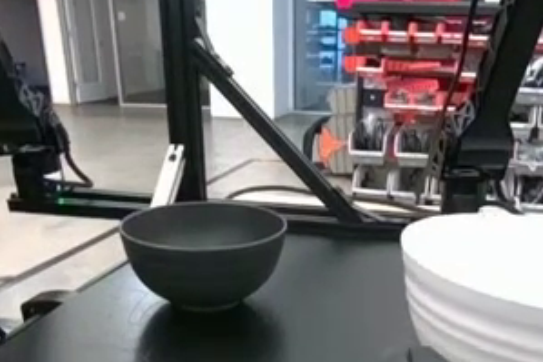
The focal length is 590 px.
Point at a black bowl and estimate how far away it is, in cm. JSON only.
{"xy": [206, 270], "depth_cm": 47.4}
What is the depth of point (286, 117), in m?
4.86
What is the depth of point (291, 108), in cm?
500.2
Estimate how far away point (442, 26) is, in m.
1.99
